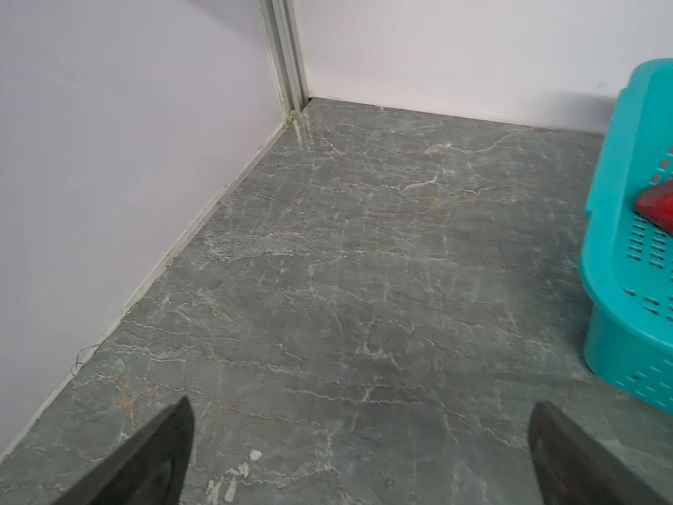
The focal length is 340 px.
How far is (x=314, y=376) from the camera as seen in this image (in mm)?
256

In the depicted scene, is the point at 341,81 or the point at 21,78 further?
the point at 341,81

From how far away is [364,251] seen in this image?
1.046ft

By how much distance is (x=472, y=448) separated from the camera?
0.708 feet

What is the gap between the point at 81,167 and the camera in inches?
10.70

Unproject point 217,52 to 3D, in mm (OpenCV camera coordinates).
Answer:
(-131, -207, 371)

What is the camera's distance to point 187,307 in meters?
0.309

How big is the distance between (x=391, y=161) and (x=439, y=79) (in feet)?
0.450

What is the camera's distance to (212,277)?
0.326 m

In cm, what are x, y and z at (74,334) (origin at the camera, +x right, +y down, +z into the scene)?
(-21.0, 6.0, 28.8)

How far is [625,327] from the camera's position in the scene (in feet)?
0.467

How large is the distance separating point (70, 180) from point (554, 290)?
1.261 ft

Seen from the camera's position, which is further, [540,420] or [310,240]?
[310,240]

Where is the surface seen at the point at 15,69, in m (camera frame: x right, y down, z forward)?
(-0.209, -0.112, 0.225)

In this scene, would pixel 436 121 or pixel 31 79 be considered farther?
pixel 436 121

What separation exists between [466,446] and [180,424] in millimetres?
187

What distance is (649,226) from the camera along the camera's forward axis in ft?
0.934

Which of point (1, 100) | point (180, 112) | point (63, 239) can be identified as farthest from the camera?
point (180, 112)

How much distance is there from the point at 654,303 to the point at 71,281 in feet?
1.474

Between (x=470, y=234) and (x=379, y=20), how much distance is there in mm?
287

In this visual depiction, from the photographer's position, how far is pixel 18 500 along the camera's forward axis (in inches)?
9.32

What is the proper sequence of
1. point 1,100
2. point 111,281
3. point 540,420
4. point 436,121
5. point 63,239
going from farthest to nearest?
point 436,121 > point 111,281 > point 63,239 > point 1,100 > point 540,420

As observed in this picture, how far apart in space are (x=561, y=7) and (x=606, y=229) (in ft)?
0.966
